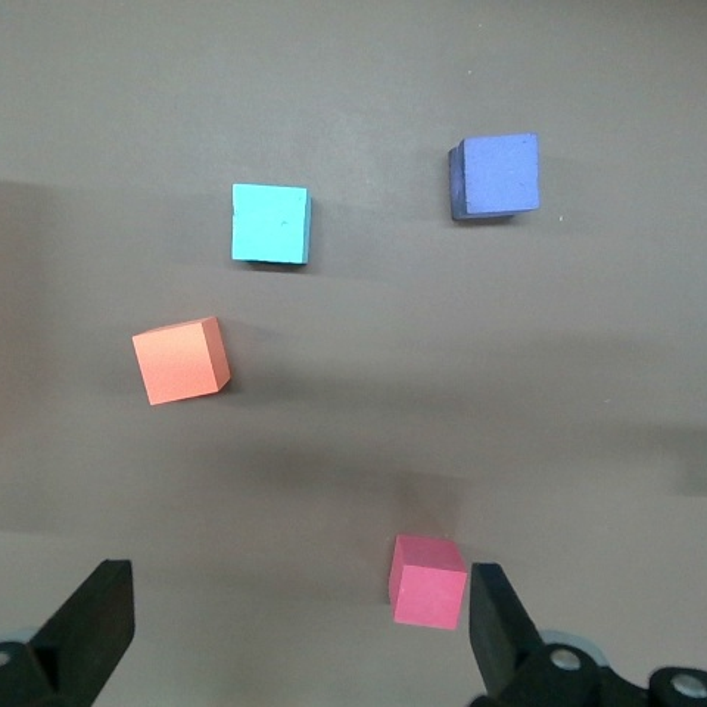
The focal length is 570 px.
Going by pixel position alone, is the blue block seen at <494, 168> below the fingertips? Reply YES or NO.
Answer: NO.
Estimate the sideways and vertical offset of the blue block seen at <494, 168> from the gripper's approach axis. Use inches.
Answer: right: 5.1; up: 7.4
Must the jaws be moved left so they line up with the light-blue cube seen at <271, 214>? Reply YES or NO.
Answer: YES.
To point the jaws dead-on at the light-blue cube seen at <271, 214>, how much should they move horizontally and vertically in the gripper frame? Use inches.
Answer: left: 1.8; up: 6.0
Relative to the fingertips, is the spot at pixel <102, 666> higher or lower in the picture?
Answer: Lower.
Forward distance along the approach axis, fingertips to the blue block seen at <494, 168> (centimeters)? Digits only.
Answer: 30.1
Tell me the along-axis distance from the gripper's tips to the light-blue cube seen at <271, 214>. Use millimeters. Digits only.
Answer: 302
